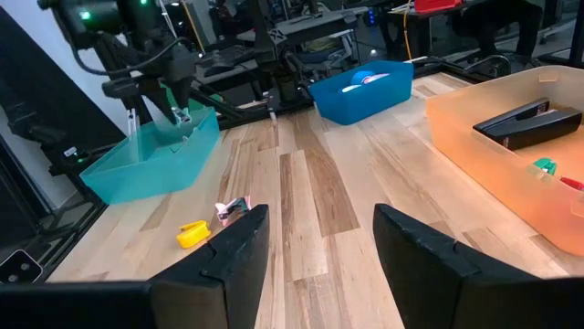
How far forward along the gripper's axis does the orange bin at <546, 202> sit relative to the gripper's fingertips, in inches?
about 4.6 in

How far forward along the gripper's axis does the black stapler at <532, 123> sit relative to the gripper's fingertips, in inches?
about 10.3 in

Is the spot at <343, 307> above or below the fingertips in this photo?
below

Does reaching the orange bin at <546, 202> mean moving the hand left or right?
right

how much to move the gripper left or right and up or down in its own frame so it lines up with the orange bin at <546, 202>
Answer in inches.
7.5 in to the right / 2.2 in down

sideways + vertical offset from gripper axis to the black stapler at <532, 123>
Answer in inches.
11.0 in to the right / 0.9 in down

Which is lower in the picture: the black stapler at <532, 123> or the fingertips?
the fingertips

